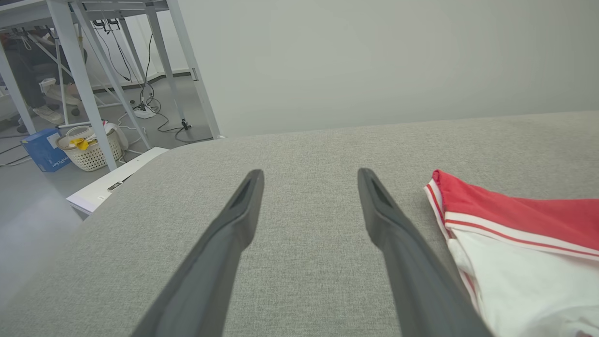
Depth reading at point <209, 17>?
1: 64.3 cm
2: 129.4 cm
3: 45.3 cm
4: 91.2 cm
3
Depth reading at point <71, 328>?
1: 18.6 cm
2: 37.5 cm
1
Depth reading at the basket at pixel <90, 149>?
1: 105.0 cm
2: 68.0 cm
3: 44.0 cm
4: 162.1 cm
1
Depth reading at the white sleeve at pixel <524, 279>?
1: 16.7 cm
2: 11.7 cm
1
